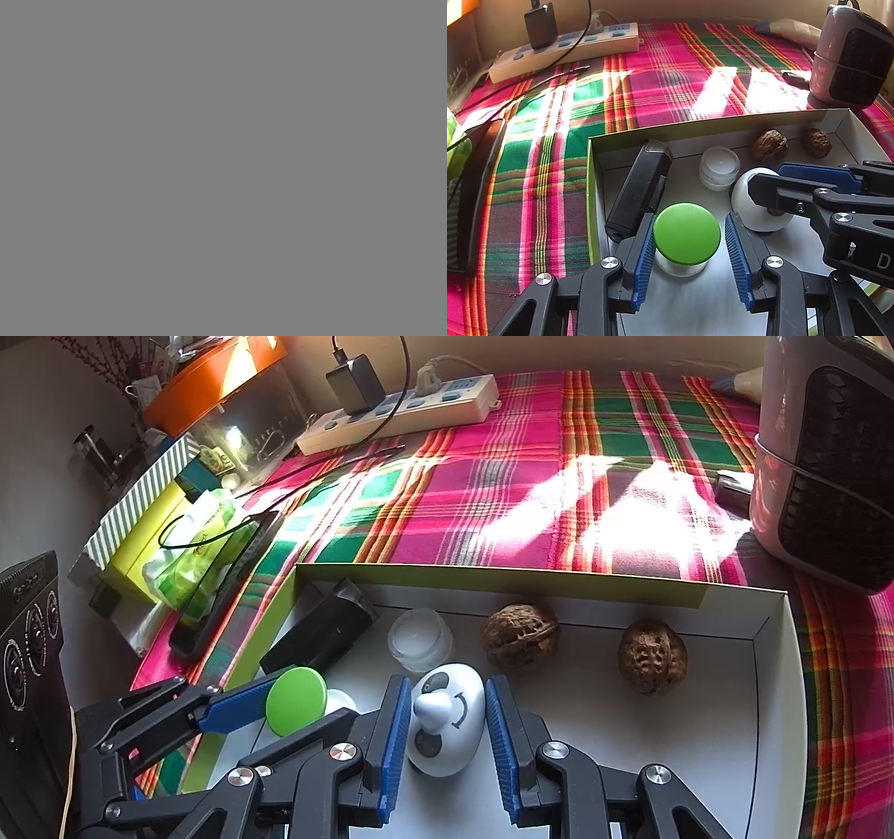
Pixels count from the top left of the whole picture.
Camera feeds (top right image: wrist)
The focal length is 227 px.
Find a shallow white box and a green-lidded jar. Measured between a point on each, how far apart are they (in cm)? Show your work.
Shallow white box: at (846, 124), depth ≈ 19.2 cm
Green-lidded jar: at (687, 233), depth ≈ 10.4 cm
Gap across the image ≈ 17.9 cm
Depth gap = 19.2 - 10.4 = 8.8 cm
Distance = √(gap across the image² + depth gap²) = √(17.9² + 8.8²) = 19.9 cm
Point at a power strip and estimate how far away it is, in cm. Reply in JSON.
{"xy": [562, 47], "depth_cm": 25.5}
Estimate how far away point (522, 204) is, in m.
0.14
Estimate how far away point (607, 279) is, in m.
0.07
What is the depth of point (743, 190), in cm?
14.1
